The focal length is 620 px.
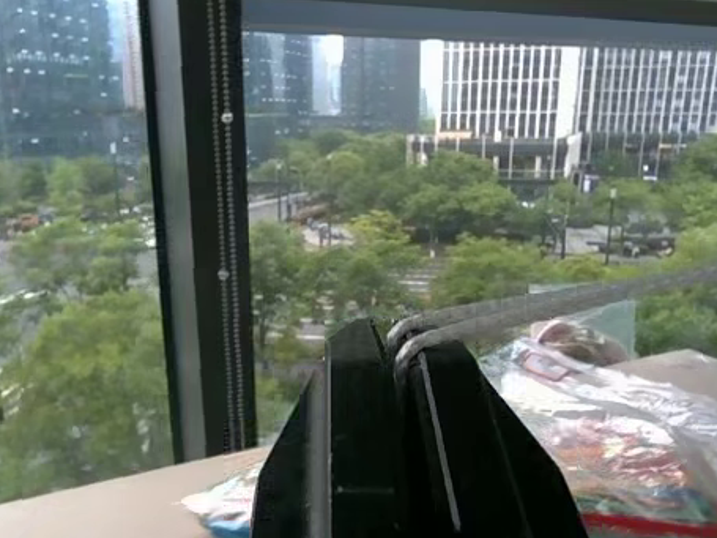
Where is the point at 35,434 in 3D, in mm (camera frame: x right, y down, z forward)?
(-433, 222, 798)

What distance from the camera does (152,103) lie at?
0.717 m

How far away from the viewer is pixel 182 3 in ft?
2.077

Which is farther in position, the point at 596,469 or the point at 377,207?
the point at 377,207

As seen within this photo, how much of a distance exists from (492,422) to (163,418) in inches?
33.25

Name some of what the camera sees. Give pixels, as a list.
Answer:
- cord (579, 289)

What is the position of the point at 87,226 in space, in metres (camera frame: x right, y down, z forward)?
(-0.334, -0.053, 0.751)

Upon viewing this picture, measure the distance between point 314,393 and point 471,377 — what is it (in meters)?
0.019

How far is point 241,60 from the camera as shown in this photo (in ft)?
2.247

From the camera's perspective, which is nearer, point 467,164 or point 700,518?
point 700,518

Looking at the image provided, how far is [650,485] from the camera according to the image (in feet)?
1.245

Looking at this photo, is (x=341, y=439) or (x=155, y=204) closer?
(x=341, y=439)

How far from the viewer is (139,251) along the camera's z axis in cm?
77.1

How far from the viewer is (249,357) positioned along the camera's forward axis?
2.645 feet

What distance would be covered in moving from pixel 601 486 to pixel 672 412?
13.4 centimetres

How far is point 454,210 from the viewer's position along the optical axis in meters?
0.976

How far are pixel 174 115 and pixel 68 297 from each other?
273 millimetres

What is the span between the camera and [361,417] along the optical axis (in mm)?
71
